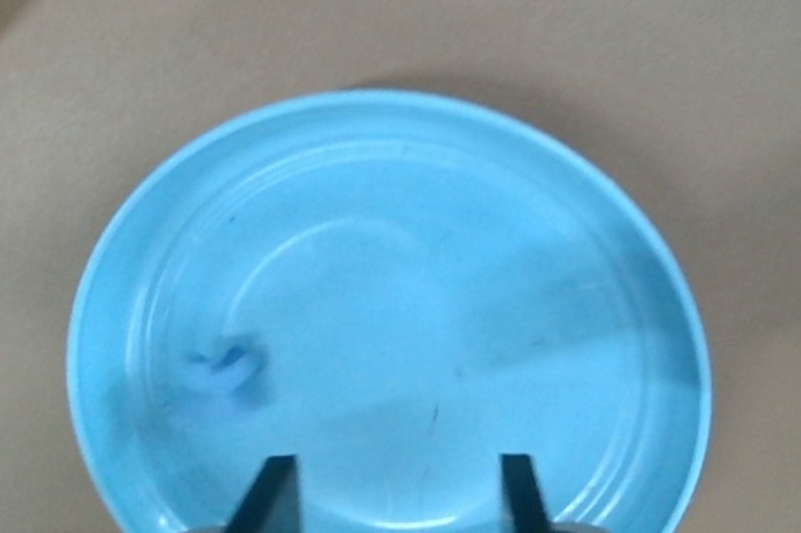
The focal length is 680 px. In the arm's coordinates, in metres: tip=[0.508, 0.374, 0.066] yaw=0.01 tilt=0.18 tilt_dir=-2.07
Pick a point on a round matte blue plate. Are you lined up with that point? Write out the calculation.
Round matte blue plate: at (405, 258)
Going straight down, the gripper lands at: (424, 370)
Gap right in the picture ≈ -0.006 m
Gap up in the picture ≈ 0.039 m
Picture right, in the arm's axes = (cos(yaw), sin(yaw)) = (cos(0.01), sin(0.01)) = (1.000, 0.010)
Picture up, in the arm's axes = (-sin(yaw), cos(yaw)) = (-0.010, 1.000)
Move = gap right × picture right + gap up × picture up = -0.006 × (1.000, 0.010) + 0.039 × (-0.010, 1.000) = (-0.006, 0.039) m
Target = tip + move = (0.508, 0.374) + (-0.006, 0.039) = (0.502, 0.413) m
Distance to move = √((-0.006)² + 0.039²) = 0.039 m
Lined up (within 0.02 m)? 0.039 ≥ 0.02, so no
